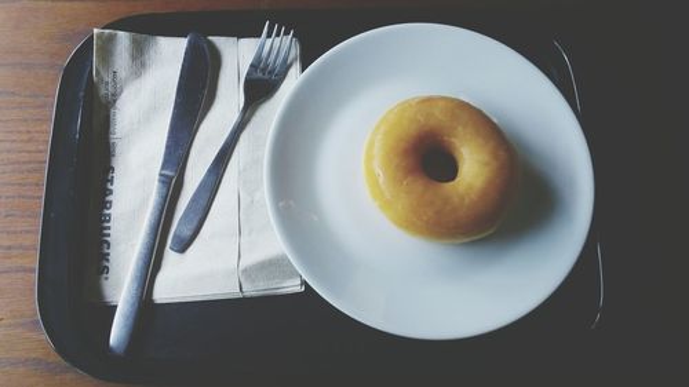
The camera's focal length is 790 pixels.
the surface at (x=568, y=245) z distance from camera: 46.7 cm
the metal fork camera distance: 51.1 cm
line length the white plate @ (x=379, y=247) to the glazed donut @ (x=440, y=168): 6.3 cm
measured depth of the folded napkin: 50.0 cm
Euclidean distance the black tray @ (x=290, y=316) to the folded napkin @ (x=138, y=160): 13.7 cm
